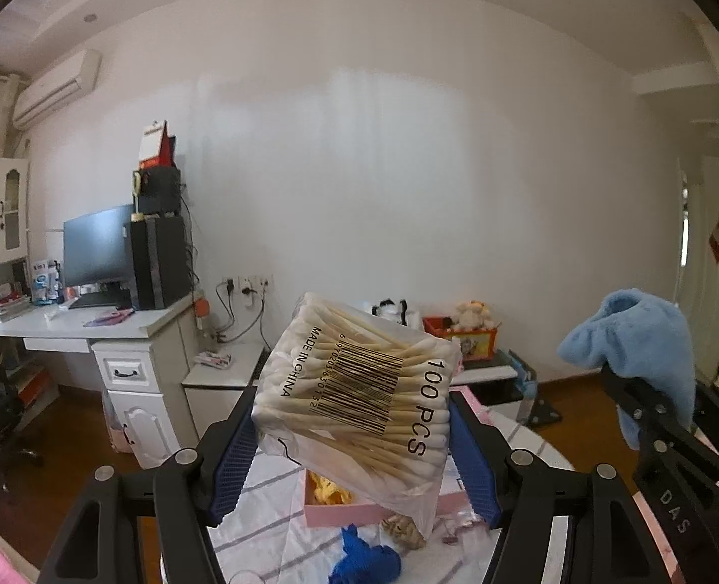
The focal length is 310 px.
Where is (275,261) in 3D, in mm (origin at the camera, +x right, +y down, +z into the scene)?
(-404, -150, 1497)

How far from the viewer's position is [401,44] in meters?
1.24

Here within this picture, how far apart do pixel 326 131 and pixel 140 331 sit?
1.18 m

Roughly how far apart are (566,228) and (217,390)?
6.316 feet

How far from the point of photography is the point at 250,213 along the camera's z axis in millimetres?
1436

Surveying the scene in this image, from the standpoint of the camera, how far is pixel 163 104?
1273mm

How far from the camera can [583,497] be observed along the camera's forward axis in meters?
0.05

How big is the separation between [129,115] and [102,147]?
0.905 feet

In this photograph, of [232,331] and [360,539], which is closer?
[360,539]

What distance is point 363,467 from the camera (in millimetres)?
92

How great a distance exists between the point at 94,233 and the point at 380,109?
1.67 m

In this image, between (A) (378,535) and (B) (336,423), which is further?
(A) (378,535)

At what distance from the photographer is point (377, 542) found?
28.5cm

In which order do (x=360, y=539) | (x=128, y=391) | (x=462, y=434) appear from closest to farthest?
(x=462, y=434) → (x=360, y=539) → (x=128, y=391)

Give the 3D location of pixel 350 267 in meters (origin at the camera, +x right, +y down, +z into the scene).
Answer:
(-0.041, -0.114, 1.511)

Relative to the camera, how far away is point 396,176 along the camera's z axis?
141.0 centimetres

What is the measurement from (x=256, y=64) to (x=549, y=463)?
1849mm

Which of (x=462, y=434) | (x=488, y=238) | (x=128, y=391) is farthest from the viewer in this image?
(x=488, y=238)

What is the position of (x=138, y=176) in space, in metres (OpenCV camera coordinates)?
(-1.017, -0.556, 1.146)

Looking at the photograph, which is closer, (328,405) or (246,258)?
(328,405)

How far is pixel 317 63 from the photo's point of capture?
126.0 centimetres

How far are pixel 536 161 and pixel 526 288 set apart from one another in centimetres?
69.3

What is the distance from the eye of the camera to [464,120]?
134.1cm
